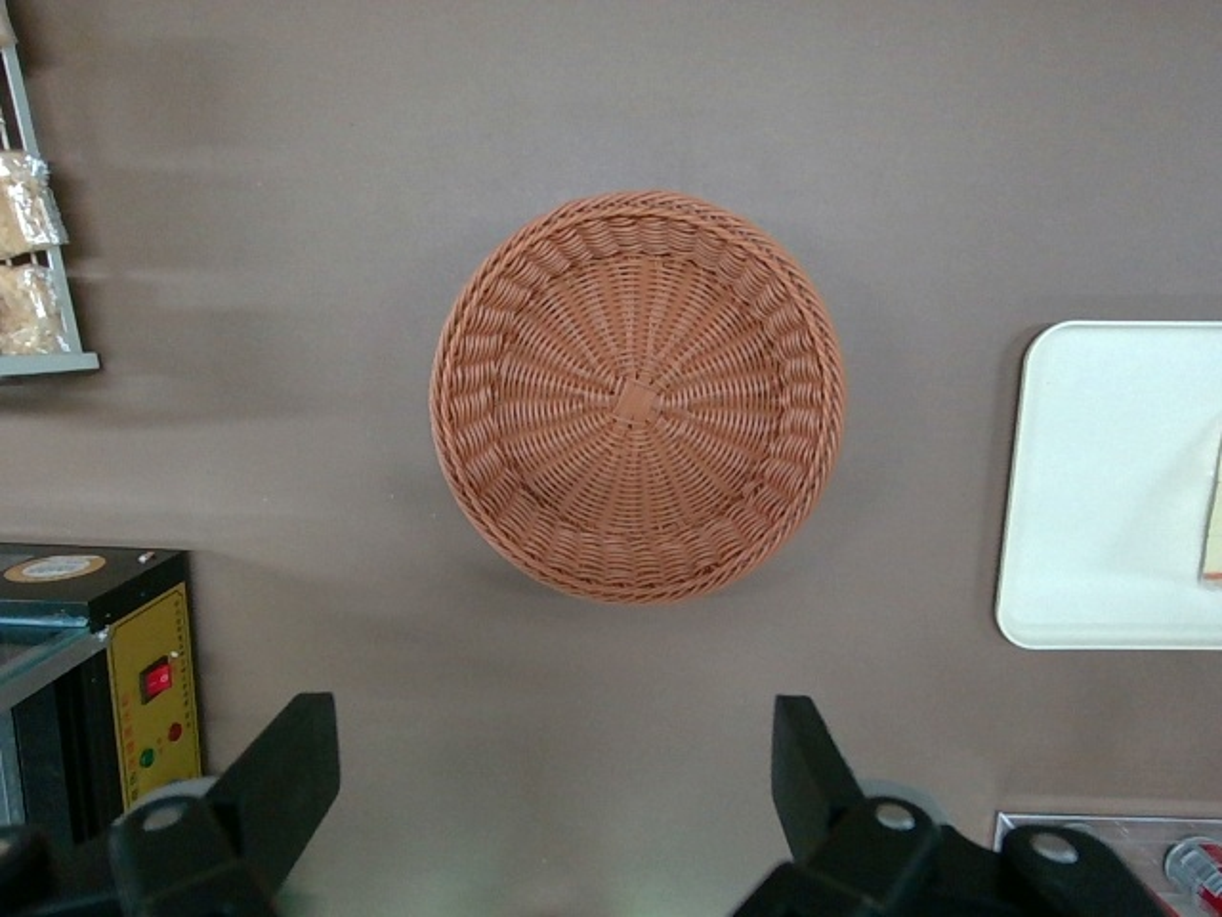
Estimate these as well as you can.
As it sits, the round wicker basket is six centimetres tall.
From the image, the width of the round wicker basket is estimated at twenty-nine centimetres.
